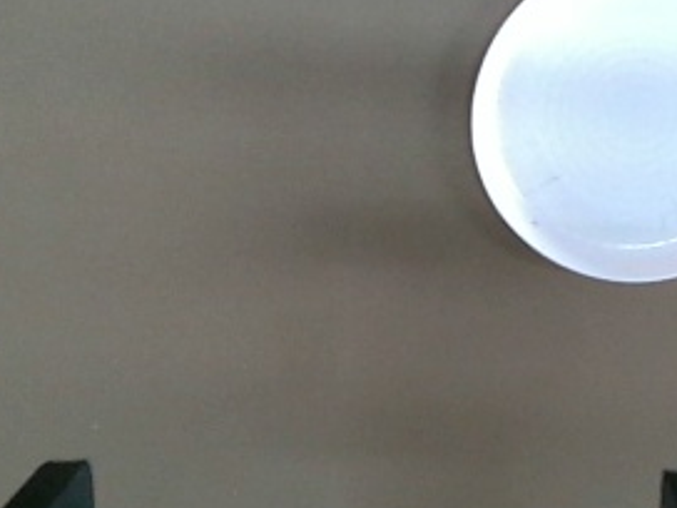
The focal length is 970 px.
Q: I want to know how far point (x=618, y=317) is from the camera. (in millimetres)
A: It's 561 mm away.
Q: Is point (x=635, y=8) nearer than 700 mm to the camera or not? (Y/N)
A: Y
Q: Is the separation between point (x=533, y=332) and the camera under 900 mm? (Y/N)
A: Y
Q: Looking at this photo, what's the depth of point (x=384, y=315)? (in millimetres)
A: Roughly 578 mm from the viewpoint.
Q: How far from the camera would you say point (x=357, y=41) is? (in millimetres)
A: Depth: 522 mm.
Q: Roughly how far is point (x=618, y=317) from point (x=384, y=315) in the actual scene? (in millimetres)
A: approx 138 mm
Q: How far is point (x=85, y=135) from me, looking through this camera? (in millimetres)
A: Point (x=85, y=135) sits about 560 mm away.
